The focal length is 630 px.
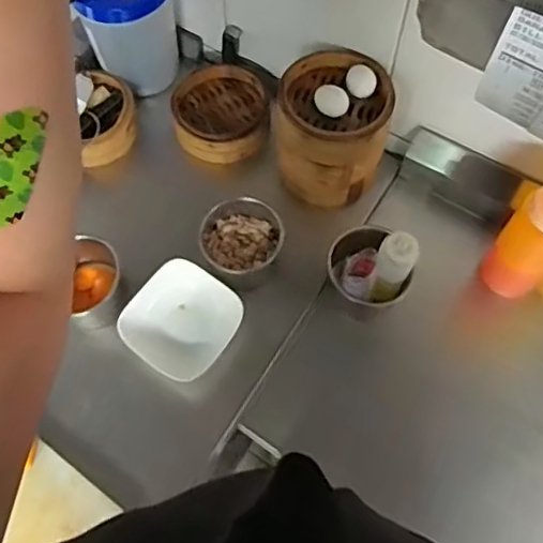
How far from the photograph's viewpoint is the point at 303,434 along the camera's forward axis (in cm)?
95.0

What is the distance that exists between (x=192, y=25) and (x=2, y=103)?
0.968m

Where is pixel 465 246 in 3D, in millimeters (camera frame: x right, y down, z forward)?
(335, -47, 1119)

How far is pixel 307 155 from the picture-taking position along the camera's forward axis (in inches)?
35.30

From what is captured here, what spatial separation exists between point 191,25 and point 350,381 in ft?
2.304

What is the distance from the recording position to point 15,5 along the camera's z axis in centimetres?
18.8

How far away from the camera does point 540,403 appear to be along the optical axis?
1001 mm

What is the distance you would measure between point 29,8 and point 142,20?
2.774ft

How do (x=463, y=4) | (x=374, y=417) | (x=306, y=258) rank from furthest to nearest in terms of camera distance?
(x=374, y=417) > (x=306, y=258) > (x=463, y=4)

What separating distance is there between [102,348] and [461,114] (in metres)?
0.639

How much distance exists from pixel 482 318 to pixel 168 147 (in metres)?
0.636

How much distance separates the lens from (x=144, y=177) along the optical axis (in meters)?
1.180

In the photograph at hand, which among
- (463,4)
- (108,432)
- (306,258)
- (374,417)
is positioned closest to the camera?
(463,4)

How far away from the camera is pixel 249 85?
3.540ft

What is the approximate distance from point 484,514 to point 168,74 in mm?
871

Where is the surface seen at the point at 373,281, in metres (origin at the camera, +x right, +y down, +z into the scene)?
(0.137, 0.010, 0.878)

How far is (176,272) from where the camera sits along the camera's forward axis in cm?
95.2

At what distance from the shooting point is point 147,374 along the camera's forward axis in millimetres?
931

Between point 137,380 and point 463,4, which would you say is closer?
point 463,4

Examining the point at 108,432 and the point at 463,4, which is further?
the point at 108,432

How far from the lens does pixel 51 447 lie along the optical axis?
0.877m

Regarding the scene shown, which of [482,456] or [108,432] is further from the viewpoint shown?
[482,456]

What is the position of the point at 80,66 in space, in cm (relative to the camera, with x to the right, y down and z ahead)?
(-34.2, -36.6, 108.1)
